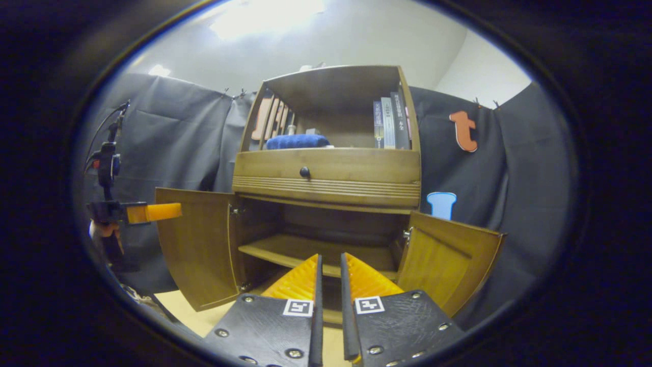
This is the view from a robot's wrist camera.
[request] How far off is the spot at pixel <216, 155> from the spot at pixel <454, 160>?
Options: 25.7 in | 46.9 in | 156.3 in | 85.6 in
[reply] 46.9 in
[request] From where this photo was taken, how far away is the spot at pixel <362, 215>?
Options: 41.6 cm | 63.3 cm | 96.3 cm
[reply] 63.3 cm
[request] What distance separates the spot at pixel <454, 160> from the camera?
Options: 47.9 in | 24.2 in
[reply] 24.2 in
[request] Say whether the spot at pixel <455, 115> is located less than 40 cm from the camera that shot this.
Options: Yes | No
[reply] No
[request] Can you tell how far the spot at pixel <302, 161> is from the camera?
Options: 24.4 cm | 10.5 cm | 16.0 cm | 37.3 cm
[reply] 37.3 cm
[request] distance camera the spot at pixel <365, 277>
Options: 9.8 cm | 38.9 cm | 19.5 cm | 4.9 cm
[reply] 9.8 cm
